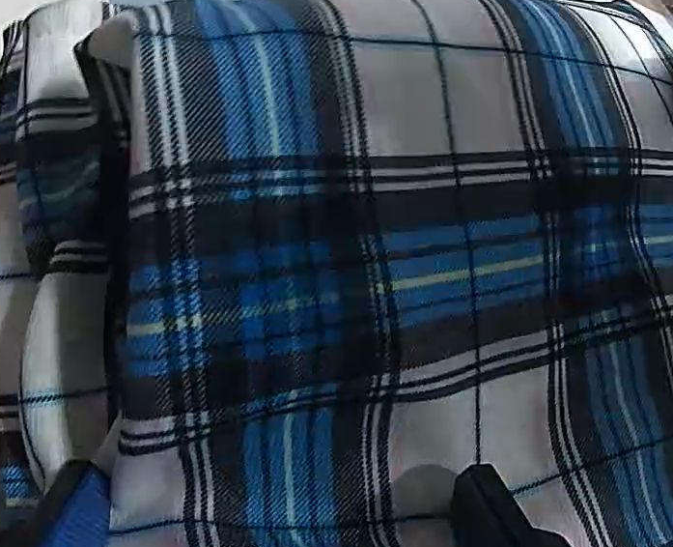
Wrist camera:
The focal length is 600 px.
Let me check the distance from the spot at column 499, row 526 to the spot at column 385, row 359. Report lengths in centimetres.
~4.6 cm

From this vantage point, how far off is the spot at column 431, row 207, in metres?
~0.137 m

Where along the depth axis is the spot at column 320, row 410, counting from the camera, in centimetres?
~12.4 cm

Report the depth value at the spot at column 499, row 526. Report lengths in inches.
~3.8 in

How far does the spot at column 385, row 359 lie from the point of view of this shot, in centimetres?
~13.0 cm

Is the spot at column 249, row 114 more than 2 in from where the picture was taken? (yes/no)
yes

